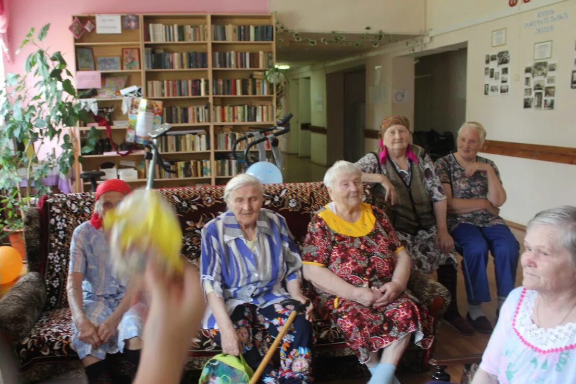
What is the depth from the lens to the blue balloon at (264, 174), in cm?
454.3
